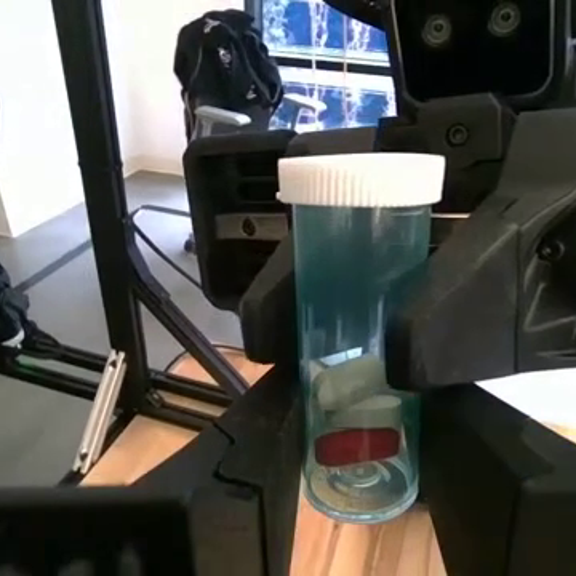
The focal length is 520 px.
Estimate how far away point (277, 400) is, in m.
0.083
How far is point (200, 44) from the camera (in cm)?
259.5
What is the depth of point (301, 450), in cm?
9.3
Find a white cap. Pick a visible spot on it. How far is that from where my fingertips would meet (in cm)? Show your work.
Where the fingertips would meet: pixel (360, 376), depth ≈ 10.9 cm
White cap: pixel (381, 178), depth ≈ 7.8 cm
Ahead = object depth - fingertip depth = 7.8 - 10.9 = -3.1 cm
Right of the fingertips ≈ 0.0 cm
Down from the fingertips ≈ -3.5 cm
Total distance = √(ahead² + right² + down²) = √((-3.1)² + 0.0² + (-3.5)²) = 4.7 cm
